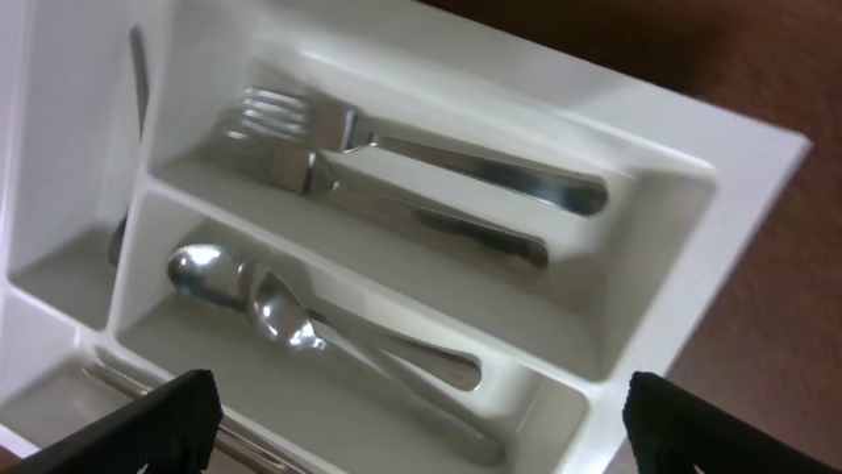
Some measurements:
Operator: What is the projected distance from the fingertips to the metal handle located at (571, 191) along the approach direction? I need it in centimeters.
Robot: 13.1 centimeters
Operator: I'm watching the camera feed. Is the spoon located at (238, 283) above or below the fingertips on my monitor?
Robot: above
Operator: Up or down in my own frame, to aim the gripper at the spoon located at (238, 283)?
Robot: down
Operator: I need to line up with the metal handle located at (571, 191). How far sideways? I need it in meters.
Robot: 0.076 meters right
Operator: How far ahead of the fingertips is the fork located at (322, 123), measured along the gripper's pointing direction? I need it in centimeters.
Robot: 17.0 centimeters
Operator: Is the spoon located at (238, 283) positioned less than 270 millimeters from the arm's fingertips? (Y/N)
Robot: Y
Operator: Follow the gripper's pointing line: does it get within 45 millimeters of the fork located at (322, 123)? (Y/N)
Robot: N
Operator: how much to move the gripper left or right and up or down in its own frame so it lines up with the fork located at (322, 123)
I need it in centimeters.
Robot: 5.4 centimeters left and 2.9 centimeters up
